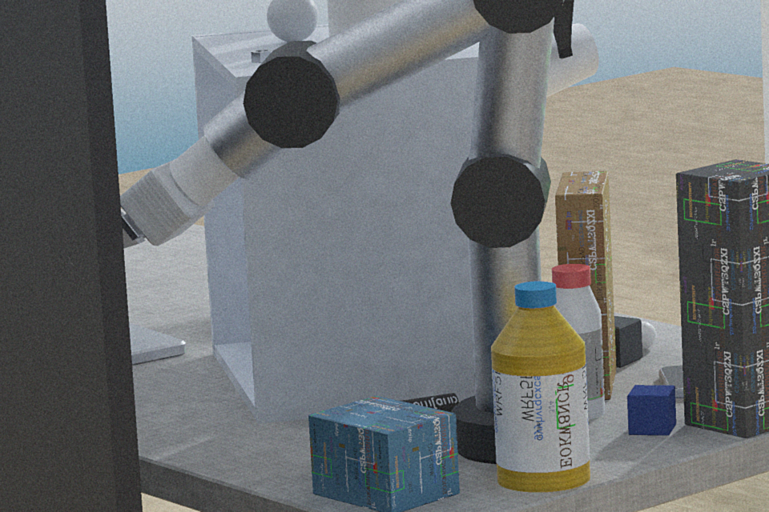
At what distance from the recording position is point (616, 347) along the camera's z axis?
2707 millimetres

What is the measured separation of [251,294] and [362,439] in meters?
0.27

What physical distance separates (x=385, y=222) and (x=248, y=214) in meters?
0.11

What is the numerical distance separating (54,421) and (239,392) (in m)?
0.56

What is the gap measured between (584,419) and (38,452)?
1.416 feet

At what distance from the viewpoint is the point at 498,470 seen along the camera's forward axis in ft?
7.85

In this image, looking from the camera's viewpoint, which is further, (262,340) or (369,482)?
(262,340)

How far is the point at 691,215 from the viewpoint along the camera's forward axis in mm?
2481

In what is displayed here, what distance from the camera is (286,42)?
8.892 ft

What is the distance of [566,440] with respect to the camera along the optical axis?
2.37 metres

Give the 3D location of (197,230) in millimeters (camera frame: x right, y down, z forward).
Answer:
(-191, -27, 3358)

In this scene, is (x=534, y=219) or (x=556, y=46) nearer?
(x=534, y=219)

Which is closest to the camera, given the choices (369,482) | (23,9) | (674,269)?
(23,9)

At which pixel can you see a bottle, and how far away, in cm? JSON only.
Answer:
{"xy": [540, 397], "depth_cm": 235.5}

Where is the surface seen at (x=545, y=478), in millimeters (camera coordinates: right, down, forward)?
(116, 160, 2368)

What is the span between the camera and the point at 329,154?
2.57 meters

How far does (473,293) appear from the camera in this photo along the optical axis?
8.041 ft

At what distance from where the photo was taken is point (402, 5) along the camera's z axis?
2.41 metres
